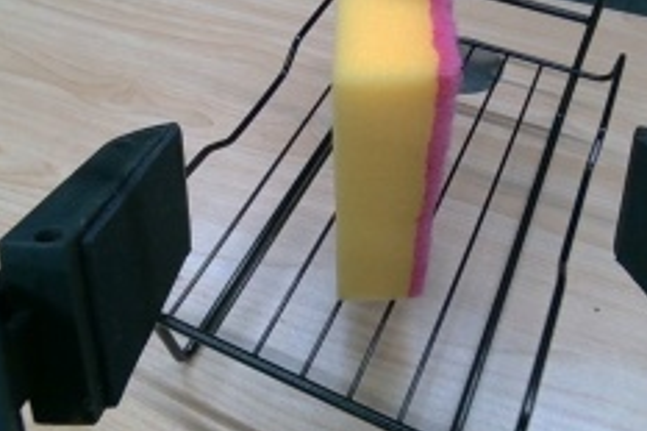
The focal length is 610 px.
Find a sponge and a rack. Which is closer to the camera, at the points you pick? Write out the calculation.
Sponge: at (387, 107), depth ≈ 14.5 cm
Rack: at (490, 268), depth ≈ 26.4 cm
Depths: 14.5 < 26.4
Answer: sponge
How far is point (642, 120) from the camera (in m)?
0.321
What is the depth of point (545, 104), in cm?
33.1
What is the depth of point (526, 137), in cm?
31.5
